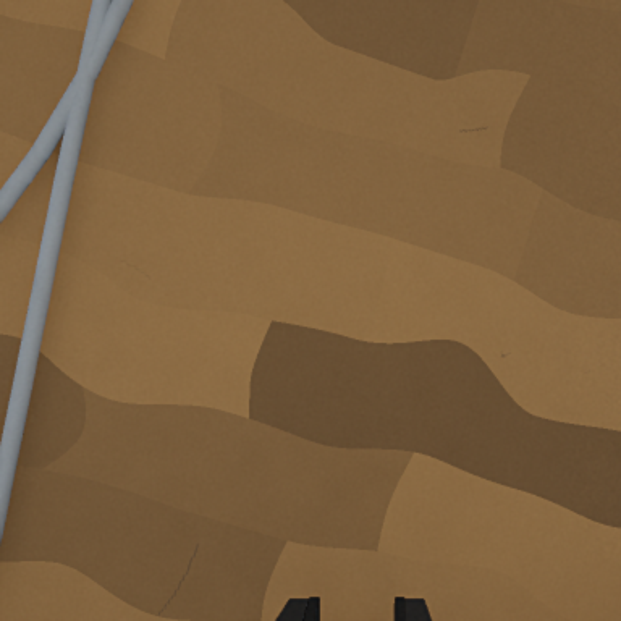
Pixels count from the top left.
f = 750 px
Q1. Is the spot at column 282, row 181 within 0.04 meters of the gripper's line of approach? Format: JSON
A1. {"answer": false}

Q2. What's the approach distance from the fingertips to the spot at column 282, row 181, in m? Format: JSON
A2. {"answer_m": 0.016}

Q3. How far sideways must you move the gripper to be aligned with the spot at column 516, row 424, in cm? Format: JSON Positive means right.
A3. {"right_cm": 3.1}

